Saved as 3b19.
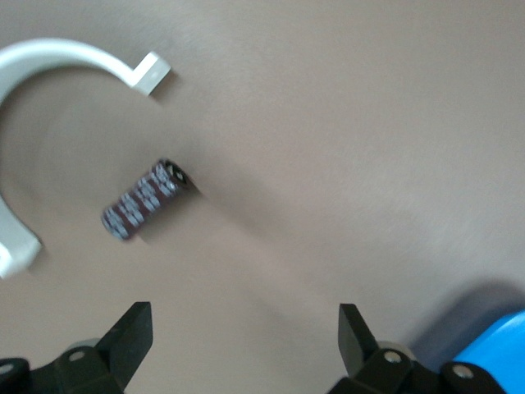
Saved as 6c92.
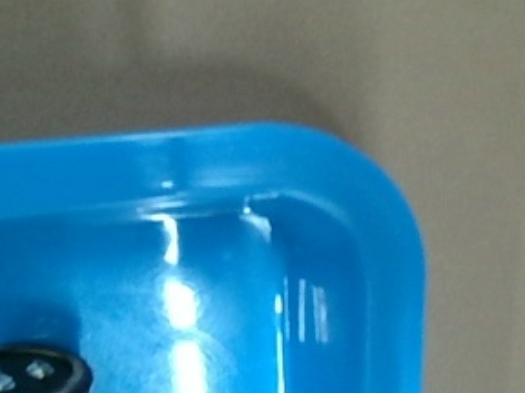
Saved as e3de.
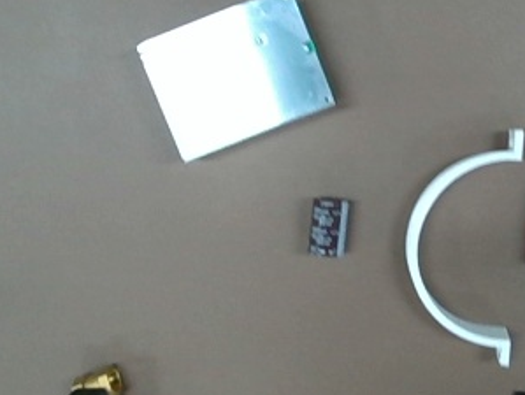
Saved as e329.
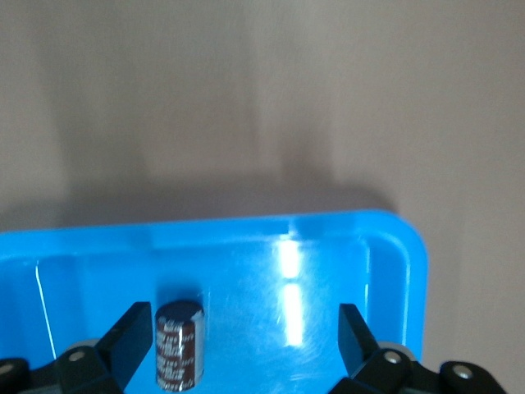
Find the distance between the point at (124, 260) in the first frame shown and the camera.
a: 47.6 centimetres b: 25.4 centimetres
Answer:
b
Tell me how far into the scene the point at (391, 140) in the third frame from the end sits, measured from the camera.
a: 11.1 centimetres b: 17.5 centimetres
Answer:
b
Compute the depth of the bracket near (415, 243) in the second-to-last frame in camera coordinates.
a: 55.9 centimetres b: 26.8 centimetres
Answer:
a
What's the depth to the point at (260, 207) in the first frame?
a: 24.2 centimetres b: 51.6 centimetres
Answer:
a
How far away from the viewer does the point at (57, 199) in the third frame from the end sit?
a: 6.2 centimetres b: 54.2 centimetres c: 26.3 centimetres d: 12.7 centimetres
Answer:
d
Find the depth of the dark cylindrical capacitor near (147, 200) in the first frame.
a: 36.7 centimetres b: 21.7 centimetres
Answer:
b
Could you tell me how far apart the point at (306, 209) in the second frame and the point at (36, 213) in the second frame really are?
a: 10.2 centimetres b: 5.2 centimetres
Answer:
b
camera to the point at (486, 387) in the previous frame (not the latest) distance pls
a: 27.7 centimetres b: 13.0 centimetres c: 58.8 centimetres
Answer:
c
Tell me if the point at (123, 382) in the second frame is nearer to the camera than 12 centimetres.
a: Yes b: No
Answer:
b
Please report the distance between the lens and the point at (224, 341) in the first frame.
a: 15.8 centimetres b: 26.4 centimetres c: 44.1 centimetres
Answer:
b
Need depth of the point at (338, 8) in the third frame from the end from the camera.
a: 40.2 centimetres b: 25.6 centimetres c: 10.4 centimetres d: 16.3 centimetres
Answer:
d
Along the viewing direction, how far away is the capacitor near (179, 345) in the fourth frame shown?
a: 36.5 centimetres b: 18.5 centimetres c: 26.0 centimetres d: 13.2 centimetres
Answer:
b
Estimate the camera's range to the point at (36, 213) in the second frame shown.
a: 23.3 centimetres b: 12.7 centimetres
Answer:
b
